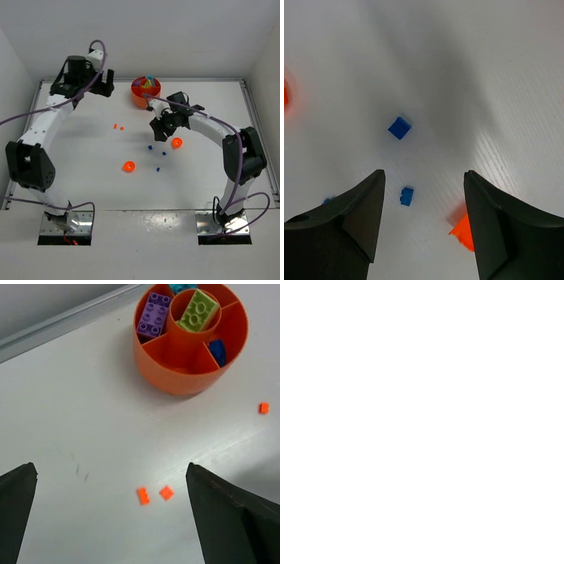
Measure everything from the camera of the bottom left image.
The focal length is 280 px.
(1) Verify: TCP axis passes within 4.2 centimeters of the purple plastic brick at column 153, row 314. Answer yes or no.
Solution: no
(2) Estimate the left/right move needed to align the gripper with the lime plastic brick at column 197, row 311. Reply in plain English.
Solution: Taken left-right from the claw, the lime plastic brick at column 197, row 311 is located 10.3 centimeters to the right.
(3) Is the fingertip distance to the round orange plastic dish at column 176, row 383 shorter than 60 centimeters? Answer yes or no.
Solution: yes
